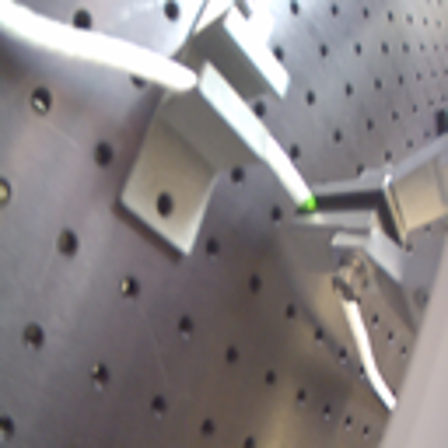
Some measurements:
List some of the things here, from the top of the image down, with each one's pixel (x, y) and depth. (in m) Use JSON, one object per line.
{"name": "white cable", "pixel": [19, 22], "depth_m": 0.080}
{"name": "metal angle bracket", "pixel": [236, 47], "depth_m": 0.113}
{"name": "metal angle bracket", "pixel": [197, 134], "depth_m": 0.121}
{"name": "white cable", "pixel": [351, 309], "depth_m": 0.180}

